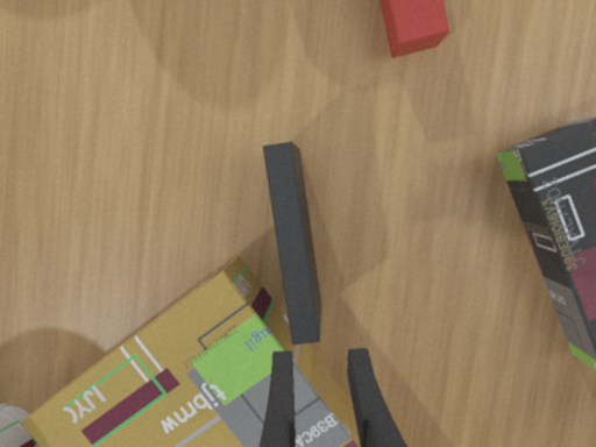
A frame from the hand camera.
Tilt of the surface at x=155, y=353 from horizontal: 0°
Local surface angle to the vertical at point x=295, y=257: 90°
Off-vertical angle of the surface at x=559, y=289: 0°
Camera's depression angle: 83°
